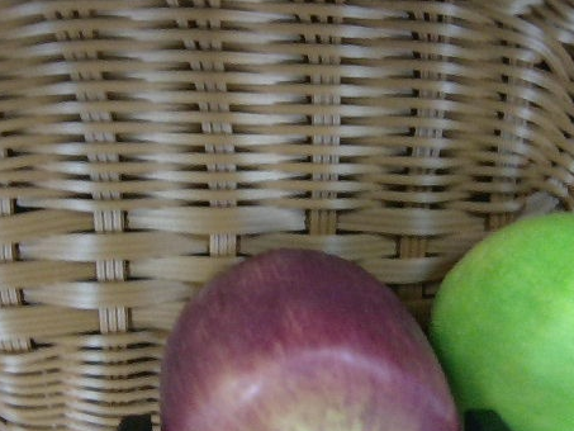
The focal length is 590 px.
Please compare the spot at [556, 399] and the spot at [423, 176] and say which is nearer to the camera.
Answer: spot at [556, 399]
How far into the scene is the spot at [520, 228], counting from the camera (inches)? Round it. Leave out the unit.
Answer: 6
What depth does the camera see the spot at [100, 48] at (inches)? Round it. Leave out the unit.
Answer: 6
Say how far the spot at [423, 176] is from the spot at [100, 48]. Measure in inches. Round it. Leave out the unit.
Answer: 4
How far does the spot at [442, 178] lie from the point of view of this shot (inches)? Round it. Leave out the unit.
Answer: 7
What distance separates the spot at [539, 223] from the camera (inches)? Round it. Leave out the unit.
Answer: 6
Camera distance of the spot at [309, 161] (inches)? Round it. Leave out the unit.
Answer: 7
